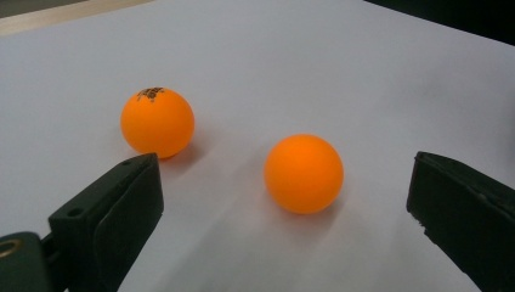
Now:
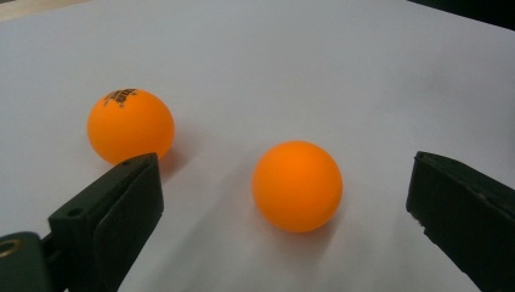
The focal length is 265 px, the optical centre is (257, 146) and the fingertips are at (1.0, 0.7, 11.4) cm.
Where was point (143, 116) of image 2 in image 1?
[170, 110]
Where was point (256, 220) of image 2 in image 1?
[266, 207]
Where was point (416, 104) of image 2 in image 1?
[413, 108]
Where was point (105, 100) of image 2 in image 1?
[138, 96]
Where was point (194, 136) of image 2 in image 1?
[212, 131]
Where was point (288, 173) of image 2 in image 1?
[296, 161]
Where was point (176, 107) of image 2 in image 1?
[197, 104]
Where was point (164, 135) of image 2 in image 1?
[185, 129]
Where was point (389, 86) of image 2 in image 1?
[389, 92]
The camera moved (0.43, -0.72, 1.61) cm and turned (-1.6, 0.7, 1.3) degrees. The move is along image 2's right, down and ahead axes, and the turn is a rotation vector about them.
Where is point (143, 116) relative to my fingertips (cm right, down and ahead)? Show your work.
Match in image 1: (170, 110)
Lens distortion: small
Corrected for the turn = (170, 110) rotated by (1.6, -0.7, -1.3) degrees = (165, 104)
Shift in x = 165 − 143 = 22 px
Pixels from centre = 165 − 257 = -92 px
Depth = (focal length × move right − pixels from centre × move ahead) ÷ shift = (265 × 0.43 − (-92) × 1.61) ÷ 22 = (113.95 − (-148.12)) ÷ 22 = 262.07 ÷ 22 = 11.9 cm
Right of the camera = (x − centre x) × depth ÷ focal length = (143 − 257) × 11.9 ÷ 265 = -5.1 cm
Down from the camera = (y − centre y) × depth ÷ focal length = (116 − 146) × 11.9 ÷ 265 = -1.3 cm
From the fingertips = (right, down, depth) − fingertips = (-5.1, -1.3, 11.9) − (1.0, 0.7, 11.4) = (-6.1, -2.0, 0.5) cm
If I closed now, would that point be between the fingertips? no
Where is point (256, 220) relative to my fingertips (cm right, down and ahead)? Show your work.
Match in image 1: (266, 207)
Lens distortion: small
Corrected for the turn = (266, 207) rotated by (1.6, -0.7, -1.3) degrees = (264, 199)
Shift in y = 199 − 220 = -21 px
Pixels from centre = 199 − 146 = 53 px
Depth = (focal length × move down − pixels from centre × move ahead) ÷ shift = (265 × (-0.72) − 53 × 1.61) ÷ (-21) = (-190.8 − 85.33) ÷ (-21) = -276.13 ÷ (-21) = 13.1 cm
Right of the camera = (x − centre x) × depth ÷ focal length = (256 − 257) × 13.1 ÷ 265 = 0.0 cm
Down from the camera = (y − centre y) × depth ÷ focal length = (220 − 146) × 13.1 ÷ 265 = 3.7 cm
From the fingertips = (right, down, depth) − fingertips = (0.0, 3.7, 13.1) − (1.0, 0.7, 11.4) = (-1.0, 3.0, 1.7) cm
If I closed now, would that point be between the fingertips? no
